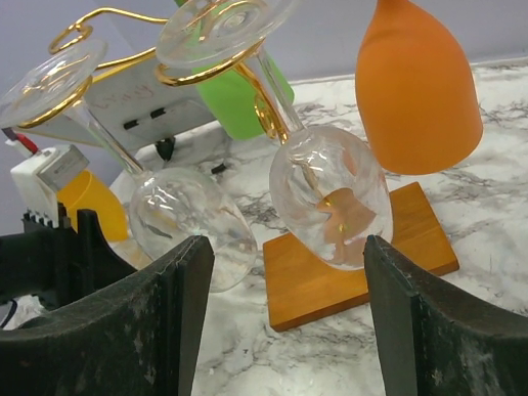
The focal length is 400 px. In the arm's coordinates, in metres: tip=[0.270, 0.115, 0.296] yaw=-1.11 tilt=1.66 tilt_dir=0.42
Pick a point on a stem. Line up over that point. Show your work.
Stem: pixel (79, 113)
Spot straight below the gripper: below the image
Offset right in the image: about -0.100 m
Offset up in the image: about 0.086 m
Image right, in the arm's axes = (cos(yaw), sin(yaw)) = (cos(-1.11), sin(-1.11)) = (0.445, -0.896)
Image up, in the arm's axes = (-sin(yaw), cos(yaw)) = (0.896, 0.445)
Move = offset right * image right + offset up * image up = -0.100 * (0.445, -0.896) + 0.086 * (0.896, 0.445) = (0.033, 0.128) m
Target = tip + move = (0.270, 0.115) + (0.033, 0.128) = (0.303, 0.243) m
Distance to move = sqrt(0.033^2 + 0.128^2) = 0.132 m
Lined up to begin with (within 0.02 m)? 0.132 >= 0.02, so no
